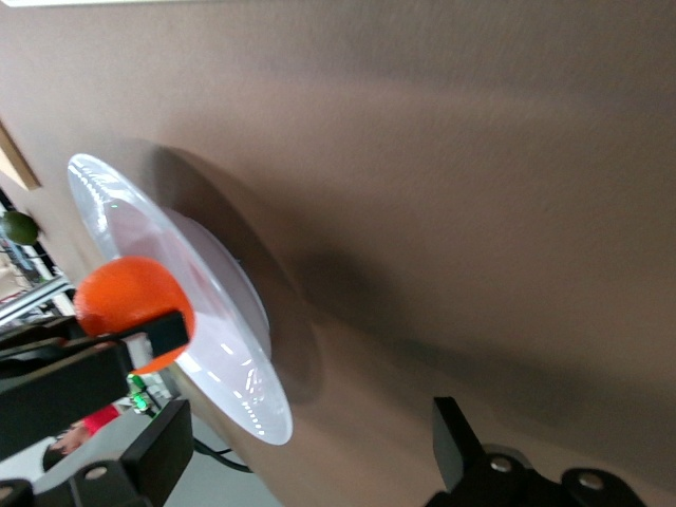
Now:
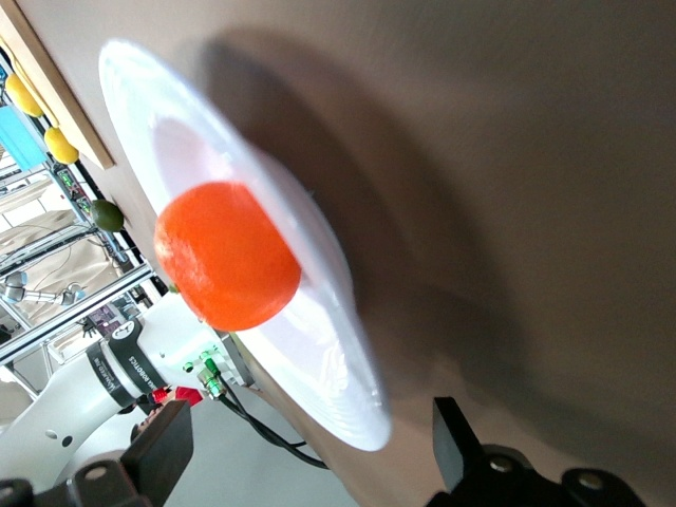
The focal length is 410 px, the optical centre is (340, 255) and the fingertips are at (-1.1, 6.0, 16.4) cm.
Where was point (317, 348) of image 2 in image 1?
[242, 368]
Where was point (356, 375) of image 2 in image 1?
[268, 390]
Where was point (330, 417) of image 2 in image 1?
[251, 422]
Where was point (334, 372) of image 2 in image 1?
[255, 387]
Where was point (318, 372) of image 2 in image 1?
[243, 387]
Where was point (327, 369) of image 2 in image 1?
[250, 385]
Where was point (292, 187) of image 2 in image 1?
[219, 253]
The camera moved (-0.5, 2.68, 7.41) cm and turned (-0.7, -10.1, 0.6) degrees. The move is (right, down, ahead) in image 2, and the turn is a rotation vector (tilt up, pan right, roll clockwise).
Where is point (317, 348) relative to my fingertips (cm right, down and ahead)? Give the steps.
Same point in image 1: (242, 368)
Lens distortion: small, but there's too little parallax to triangulate reliably
Depth ≈ 22.3 cm
Right of the camera = (x − centre x) × depth / focal length = (317 − 340) × 22.3 / 410 = -1.3 cm
Down from the camera = (y − centre y) × depth / focal length = (348 − 255) × 22.3 / 410 = 5.1 cm
From the fingertips = (right, down, depth) − fingertips = (-1.3, 5.1, 22.3) − (-1.1, 6.0, 16.4) = (-0.2, -0.9, 5.9) cm
Between the fingers? no
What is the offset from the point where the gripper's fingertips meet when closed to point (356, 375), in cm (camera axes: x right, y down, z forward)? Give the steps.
Same point in image 1: (268, 390)
Lens distortion: small, but there's too little parallax to triangulate reliably
Depth ≈ 15.3 cm
Right of the camera = (x − centre x) × depth / focal length = (356 − 340) × 15.3 / 410 = 0.6 cm
Down from the camera = (y − centre y) × depth / focal length = (375 − 255) × 15.3 / 410 = 4.5 cm
From the fingertips = (right, down, depth) − fingertips = (0.6, 4.5, 15.3) − (-1.1, 6.0, 16.4) = (1.7, -1.5, -1.1) cm
Between the fingers? maybe
